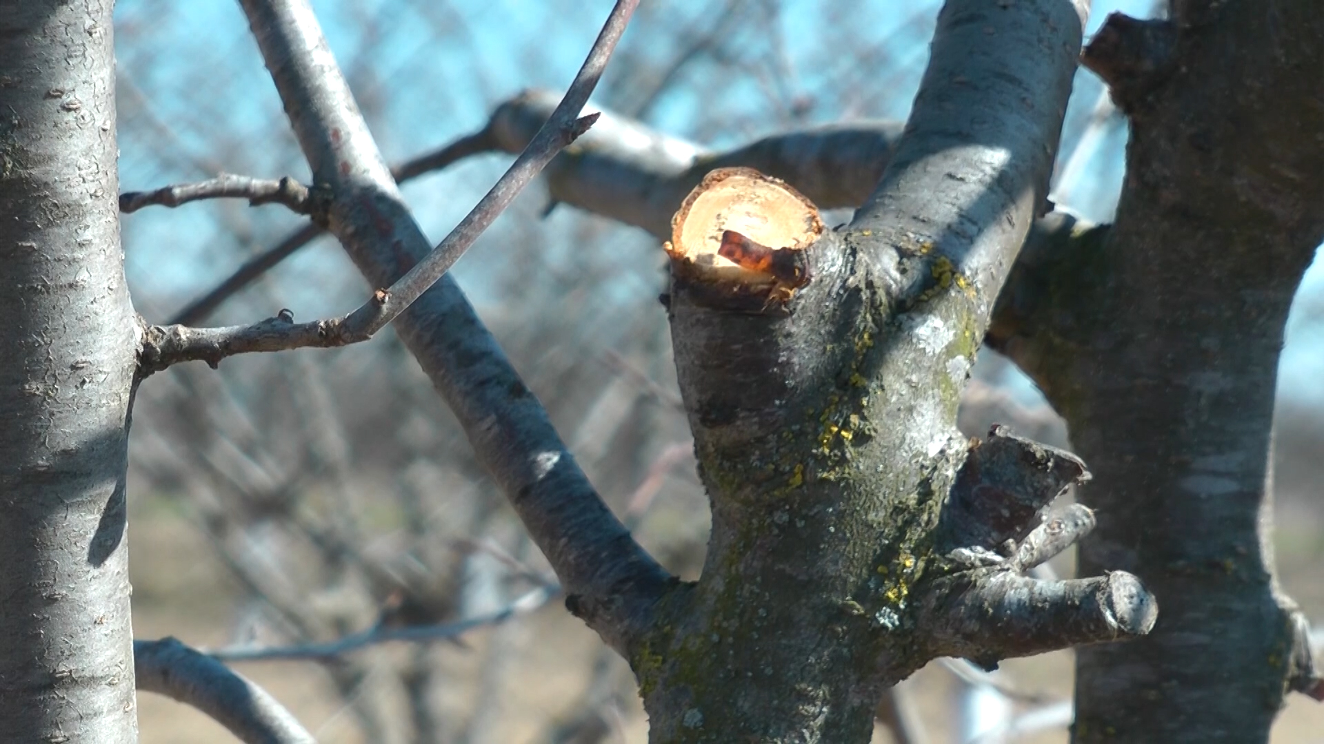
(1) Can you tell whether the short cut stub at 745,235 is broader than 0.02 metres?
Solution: Yes
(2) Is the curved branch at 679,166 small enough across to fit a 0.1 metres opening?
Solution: Yes
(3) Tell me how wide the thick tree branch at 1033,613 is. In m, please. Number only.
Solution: 0.025
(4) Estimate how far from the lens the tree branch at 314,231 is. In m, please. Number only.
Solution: 0.849
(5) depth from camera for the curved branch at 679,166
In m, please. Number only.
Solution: 1.011
